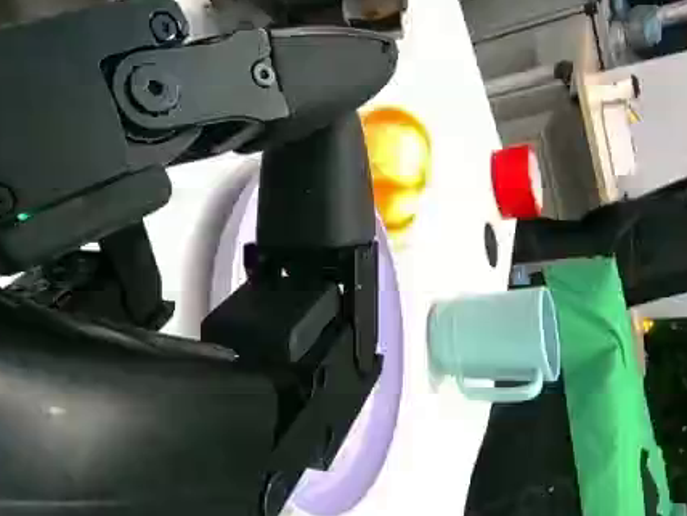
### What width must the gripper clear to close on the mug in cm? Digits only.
10.7

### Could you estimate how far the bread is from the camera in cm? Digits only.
43.3

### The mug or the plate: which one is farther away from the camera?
mug

